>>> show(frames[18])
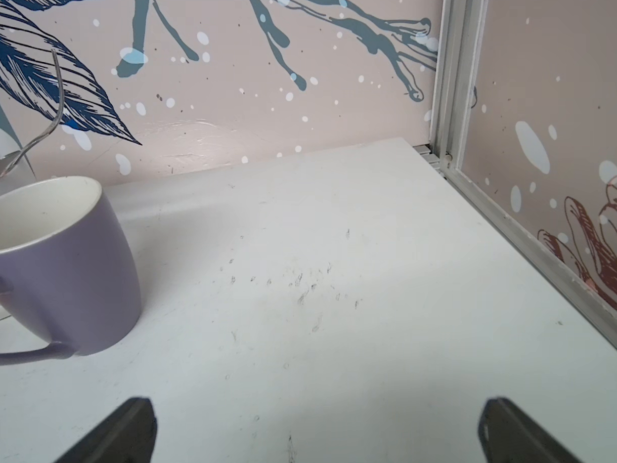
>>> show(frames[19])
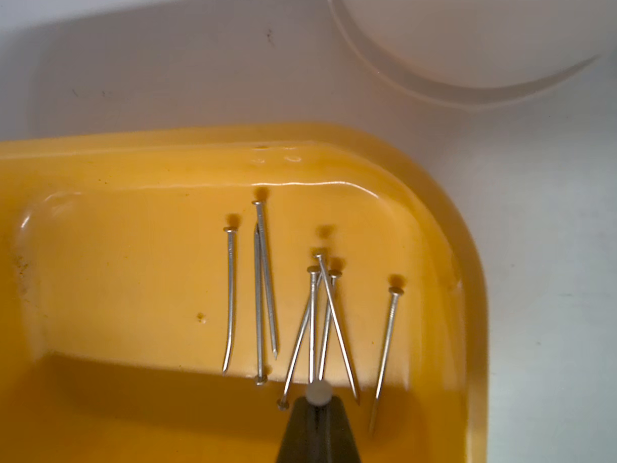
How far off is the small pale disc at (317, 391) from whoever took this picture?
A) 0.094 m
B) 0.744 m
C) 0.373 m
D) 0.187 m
A
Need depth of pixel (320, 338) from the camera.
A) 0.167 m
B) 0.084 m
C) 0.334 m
A
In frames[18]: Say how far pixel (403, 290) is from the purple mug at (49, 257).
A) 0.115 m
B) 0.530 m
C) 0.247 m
C
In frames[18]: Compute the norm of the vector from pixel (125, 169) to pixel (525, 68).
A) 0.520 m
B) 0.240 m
A
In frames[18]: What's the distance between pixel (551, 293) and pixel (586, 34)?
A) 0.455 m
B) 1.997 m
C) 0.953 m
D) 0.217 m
D
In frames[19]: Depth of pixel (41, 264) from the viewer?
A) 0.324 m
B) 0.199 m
B
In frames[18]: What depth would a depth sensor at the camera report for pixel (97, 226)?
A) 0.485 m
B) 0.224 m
B
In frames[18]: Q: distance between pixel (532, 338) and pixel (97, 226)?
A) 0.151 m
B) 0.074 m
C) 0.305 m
C
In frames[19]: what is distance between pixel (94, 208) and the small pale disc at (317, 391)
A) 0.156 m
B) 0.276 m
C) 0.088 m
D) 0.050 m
A
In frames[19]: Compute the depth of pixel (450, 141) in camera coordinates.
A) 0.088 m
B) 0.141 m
B
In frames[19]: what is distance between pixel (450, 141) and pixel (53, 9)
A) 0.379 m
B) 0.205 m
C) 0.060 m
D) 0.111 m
B
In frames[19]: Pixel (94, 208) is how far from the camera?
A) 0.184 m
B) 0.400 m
A
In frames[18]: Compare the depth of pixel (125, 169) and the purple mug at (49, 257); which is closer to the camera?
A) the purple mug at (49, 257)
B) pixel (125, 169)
A
